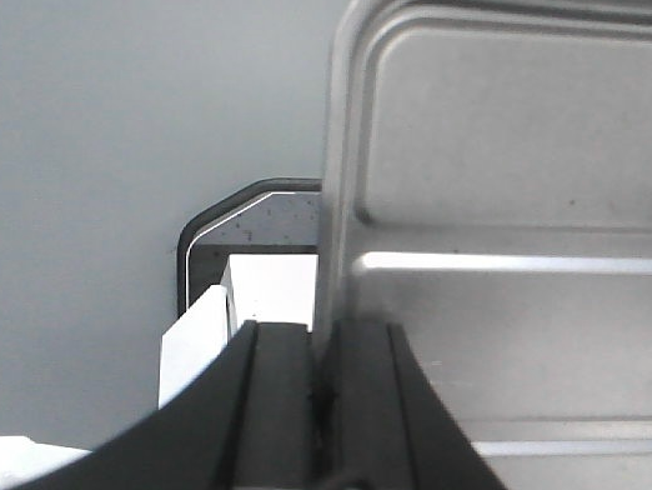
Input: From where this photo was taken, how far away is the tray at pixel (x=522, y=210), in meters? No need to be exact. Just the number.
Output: 0.13
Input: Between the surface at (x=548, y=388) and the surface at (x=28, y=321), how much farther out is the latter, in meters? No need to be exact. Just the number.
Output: 0.84
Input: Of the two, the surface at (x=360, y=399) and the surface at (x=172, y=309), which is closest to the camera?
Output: surface at (x=360, y=399)
